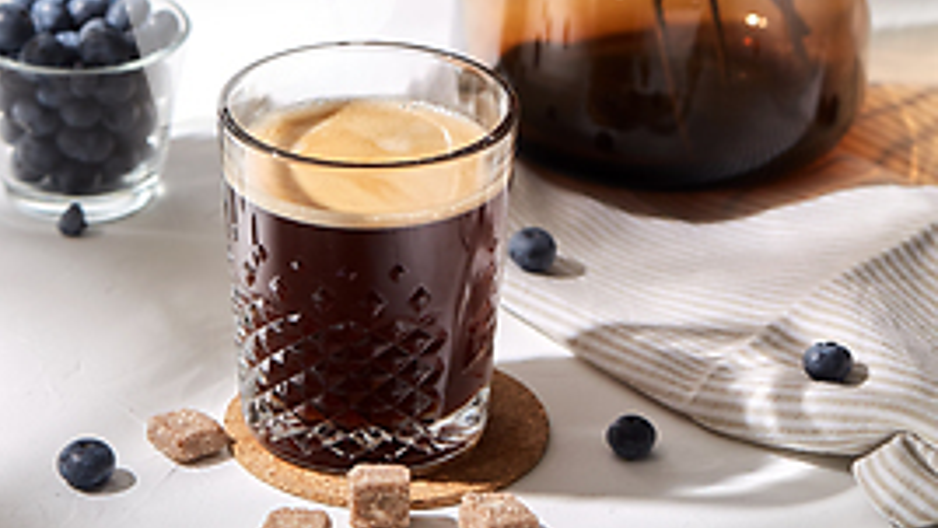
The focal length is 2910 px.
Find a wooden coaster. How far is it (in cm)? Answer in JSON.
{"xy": [439, 484], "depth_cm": 81.0}
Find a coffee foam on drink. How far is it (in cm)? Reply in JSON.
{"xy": [369, 162], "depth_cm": 80.3}
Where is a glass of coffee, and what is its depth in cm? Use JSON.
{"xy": [365, 250], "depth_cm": 79.0}
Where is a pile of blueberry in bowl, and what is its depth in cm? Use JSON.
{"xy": [75, 89], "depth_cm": 92.1}
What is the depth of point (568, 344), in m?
0.87
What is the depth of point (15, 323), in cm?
88.5
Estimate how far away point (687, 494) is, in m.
0.81
